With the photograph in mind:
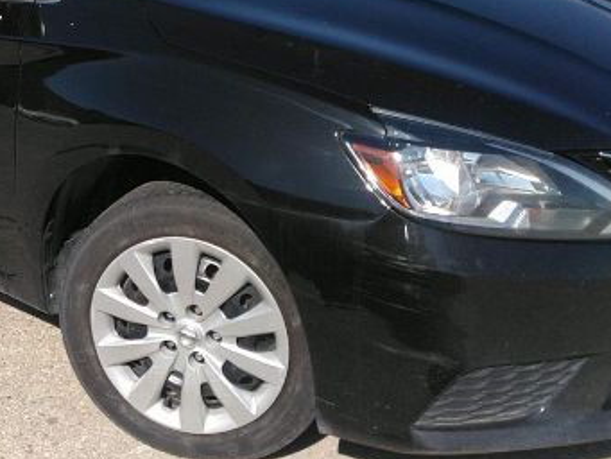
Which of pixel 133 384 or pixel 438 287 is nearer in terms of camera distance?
pixel 438 287

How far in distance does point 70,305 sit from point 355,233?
88cm

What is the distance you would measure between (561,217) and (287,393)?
2.45 ft

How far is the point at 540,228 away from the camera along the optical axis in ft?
7.90

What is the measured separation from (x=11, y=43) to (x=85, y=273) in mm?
635

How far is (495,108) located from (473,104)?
0.16 feet

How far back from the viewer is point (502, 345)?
245 centimetres

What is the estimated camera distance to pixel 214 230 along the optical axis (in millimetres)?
2569

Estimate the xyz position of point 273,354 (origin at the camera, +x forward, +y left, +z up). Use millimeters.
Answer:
(2636, 79, -290)

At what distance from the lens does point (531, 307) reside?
7.95 ft

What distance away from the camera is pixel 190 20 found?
104 inches

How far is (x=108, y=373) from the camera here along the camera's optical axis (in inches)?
113

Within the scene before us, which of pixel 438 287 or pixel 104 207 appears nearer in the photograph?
pixel 438 287

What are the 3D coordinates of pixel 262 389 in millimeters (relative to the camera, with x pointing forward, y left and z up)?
(2692, 106, -380)

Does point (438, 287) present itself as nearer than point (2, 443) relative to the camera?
Yes

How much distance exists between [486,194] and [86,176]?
1.01 m

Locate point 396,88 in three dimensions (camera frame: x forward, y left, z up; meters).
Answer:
(2.47, -0.20, 0.31)

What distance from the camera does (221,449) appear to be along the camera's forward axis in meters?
2.79

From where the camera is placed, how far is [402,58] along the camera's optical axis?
2.58m

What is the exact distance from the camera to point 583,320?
2470 millimetres

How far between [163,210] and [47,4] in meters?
0.65
